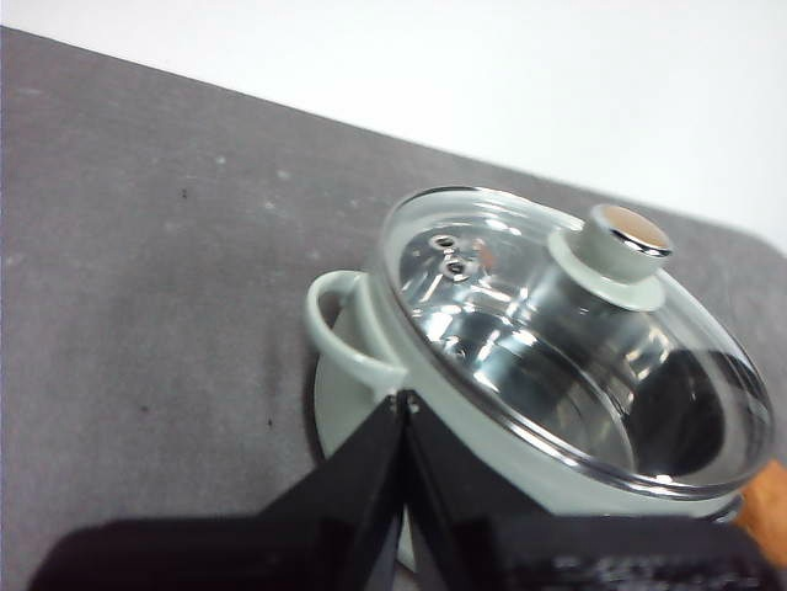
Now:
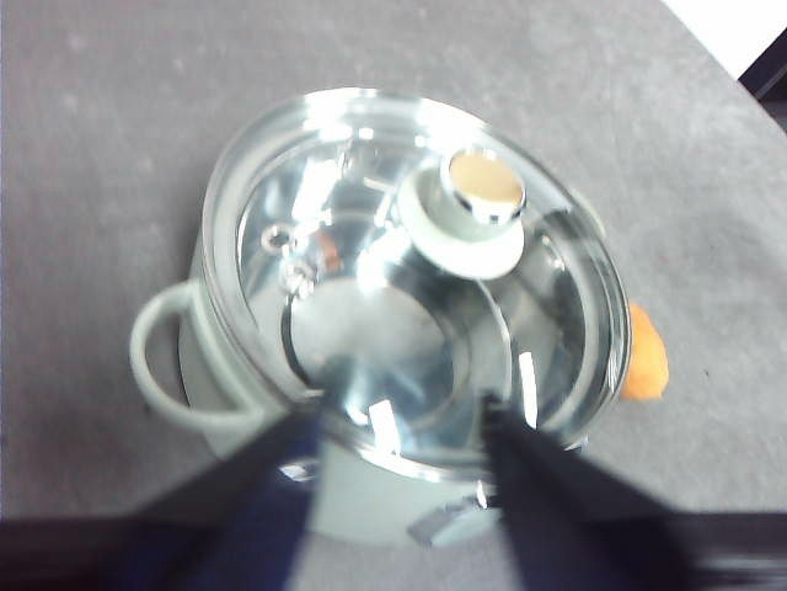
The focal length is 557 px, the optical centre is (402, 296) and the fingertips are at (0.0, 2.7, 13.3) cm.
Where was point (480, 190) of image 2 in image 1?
[631, 230]
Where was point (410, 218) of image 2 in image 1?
[560, 255]
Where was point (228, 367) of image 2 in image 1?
[380, 331]
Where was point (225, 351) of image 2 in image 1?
[382, 314]
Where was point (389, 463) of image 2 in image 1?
[530, 435]
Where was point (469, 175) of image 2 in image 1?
[621, 218]
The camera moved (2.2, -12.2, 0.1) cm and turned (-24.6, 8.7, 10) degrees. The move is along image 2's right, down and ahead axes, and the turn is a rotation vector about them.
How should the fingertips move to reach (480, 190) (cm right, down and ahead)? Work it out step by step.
In image 1: (631, 230)
Lens distortion: small
With the camera's turn undone = (631, 230) rotated by (24.6, -8.7, -10) degrees = (528, -71)
Parallax in y = -71 - 190 = -261 px
Pixels from centre = -71 - 296 = -367 px
Depth = (focal length · move down - pixels from centre · move ahead) / parallax = (557 · (-12.2) - (-367) · 0.1) / (-261) = (-6795.4 - (-36.7)) / (-261) = -6758.7 / (-261) = 25.9 cm
Right of the camera = (x - centre x) · depth / focal length = (480 - 402) · 25.9 / 557 = 3.6 cm
Down from the camera = (y - centre y) · depth / focal length = (190 - 296) · 25.9 / 557 = -4.9 cm
Offset = (right, down, depth) - fingertips = (3.6, -4.9, 25.9) - (0.0, 2.7, 13.3) = (3.6, -7.6, 12.6) cm
Is that point where the fingertips would close? no
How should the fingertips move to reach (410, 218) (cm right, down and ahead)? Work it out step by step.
In image 1: (560, 255)
Lens distortion: small
With the camera's turn undone = (560, 255) rotated by (24.6, -8.7, -10) degrees = (454, -28)
Parallax in y = -28 - 218 = -246 px
Pixels from centre = -28 - 296 = -324 px
Depth = (focal length · move down - pixels from centre · move ahead) / parallax = (557 · (-12.2) - (-324) · 0.1) / (-246) = (-6795.4 - (-32.4)) / (-246) = -6763 / (-246) = 27.5 cm
Right of the camera = (x - centre x) · depth / focal length = (410 - 402) · 27.5 / 557 = 0.4 cm
Down from the camera = (y - centre y) · depth / focal length = (218 - 296) · 27.5 / 557 = -3.9 cm
Offset = (right, down, depth) - fingertips = (0.4, -3.9, 27.5) - (0.0, 2.7, 13.3) = (0.4, -6.6, 14.2) cm
Is that point where the fingertips would close? no
